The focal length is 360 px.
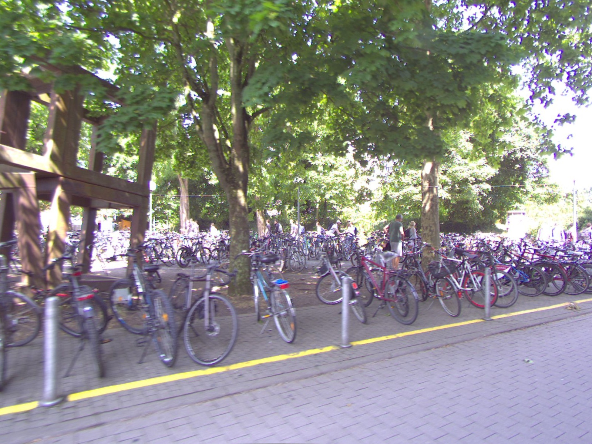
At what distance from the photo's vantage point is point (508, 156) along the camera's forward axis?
25.0 meters

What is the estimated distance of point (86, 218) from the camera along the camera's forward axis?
30.9 feet

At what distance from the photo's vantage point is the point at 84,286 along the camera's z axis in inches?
290

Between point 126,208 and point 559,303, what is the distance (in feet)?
31.3

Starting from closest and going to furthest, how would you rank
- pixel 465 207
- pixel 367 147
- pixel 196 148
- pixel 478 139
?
pixel 367 147
pixel 478 139
pixel 196 148
pixel 465 207

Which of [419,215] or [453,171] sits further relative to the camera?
[453,171]

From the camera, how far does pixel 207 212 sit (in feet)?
113

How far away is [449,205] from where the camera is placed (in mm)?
28608

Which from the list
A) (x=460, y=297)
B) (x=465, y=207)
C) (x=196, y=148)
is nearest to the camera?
(x=460, y=297)

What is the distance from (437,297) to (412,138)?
365 centimetres

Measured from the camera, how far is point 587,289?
28.9ft

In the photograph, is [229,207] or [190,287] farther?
[190,287]

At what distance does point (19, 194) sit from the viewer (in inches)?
246

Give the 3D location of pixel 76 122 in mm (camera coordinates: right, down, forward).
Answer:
(-4428, -1934, 7177)

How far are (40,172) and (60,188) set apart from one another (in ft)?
1.42

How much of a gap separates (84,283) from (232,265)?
313 centimetres

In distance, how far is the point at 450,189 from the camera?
2399 centimetres

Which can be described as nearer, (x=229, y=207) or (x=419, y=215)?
(x=229, y=207)

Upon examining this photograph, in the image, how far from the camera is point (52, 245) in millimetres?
6744

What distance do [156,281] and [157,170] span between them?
74.6 ft

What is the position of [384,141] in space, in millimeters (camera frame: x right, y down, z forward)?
(1258, -1105, 5286)

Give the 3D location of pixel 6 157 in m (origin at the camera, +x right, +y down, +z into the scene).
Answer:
(-4.95, -1.06, 6.01)

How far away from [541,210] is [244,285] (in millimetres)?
34743
